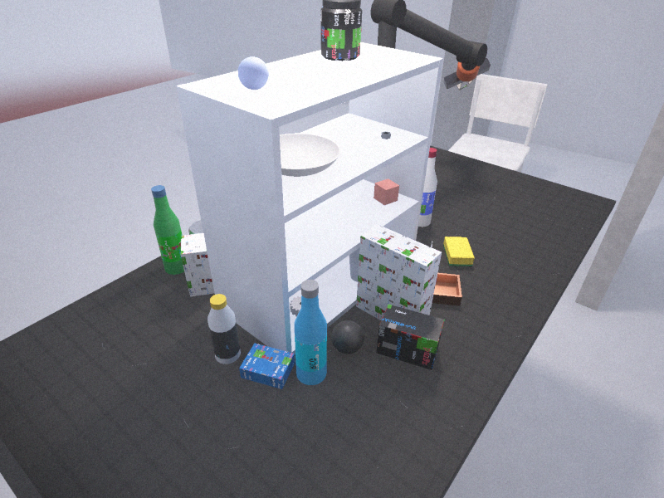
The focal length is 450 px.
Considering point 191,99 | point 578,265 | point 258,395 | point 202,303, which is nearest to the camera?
point 191,99

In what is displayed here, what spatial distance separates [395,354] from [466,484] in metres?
0.996

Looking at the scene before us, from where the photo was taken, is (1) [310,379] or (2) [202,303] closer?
(1) [310,379]

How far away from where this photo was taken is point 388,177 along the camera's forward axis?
44.86 inches

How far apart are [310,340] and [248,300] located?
0.608 feet

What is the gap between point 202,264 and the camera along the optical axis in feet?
3.402

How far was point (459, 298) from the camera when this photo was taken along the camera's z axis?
1.057 metres

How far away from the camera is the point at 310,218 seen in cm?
103.9

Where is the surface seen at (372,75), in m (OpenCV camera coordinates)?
(0.073, -0.312, 0.816)

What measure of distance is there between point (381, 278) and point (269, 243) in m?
0.291

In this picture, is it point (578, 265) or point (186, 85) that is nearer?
point (186, 85)

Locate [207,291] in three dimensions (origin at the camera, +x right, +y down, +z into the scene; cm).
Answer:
(-30.0, 10.3, 108.5)

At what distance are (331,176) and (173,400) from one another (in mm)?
517

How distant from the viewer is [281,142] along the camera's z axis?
918 mm

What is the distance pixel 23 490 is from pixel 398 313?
659mm

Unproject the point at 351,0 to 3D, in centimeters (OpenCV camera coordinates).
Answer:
(3.6, -46.0, 83.8)

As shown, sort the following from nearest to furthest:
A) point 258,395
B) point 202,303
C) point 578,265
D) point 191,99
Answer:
point 191,99
point 258,395
point 202,303
point 578,265

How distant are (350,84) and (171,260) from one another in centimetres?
63.5

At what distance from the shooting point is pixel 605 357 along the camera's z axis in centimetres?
210.5

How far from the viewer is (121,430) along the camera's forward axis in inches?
31.50

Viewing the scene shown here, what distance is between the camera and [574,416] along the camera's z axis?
6.075 feet

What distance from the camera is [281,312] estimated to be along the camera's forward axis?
33.65 inches
